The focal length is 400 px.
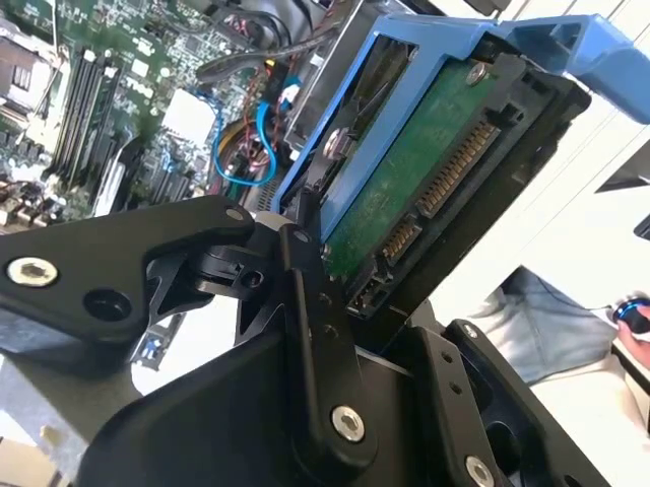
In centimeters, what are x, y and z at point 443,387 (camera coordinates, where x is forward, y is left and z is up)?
(8.8, -2.6, -3.2)

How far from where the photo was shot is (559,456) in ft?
0.28

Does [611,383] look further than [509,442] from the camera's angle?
Yes

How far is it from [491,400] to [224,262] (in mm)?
79

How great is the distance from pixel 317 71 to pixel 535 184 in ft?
1.03

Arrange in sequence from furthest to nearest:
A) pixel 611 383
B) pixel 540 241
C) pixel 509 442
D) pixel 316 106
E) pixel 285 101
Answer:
1. pixel 611 383
2. pixel 540 241
3. pixel 285 101
4. pixel 316 106
5. pixel 509 442

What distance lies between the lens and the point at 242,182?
0.34m

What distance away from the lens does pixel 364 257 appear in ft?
0.37

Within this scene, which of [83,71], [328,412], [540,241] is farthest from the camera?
[540,241]

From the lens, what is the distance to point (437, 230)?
3.95 inches

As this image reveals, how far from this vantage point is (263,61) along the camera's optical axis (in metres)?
0.27

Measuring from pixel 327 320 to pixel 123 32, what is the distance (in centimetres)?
40.3

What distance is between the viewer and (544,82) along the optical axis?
83mm

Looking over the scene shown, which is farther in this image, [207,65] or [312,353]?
[207,65]

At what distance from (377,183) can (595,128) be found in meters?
0.44

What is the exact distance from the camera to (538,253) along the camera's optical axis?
2.154 feet

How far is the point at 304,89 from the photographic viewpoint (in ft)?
1.02

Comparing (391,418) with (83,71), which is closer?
(391,418)

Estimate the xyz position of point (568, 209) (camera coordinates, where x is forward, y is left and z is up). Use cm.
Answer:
(49.5, -30.4, 4.0)

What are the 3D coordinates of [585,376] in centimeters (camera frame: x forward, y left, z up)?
(80.3, -52.9, -27.3)

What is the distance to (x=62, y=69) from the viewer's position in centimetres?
38.6

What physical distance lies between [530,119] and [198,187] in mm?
408
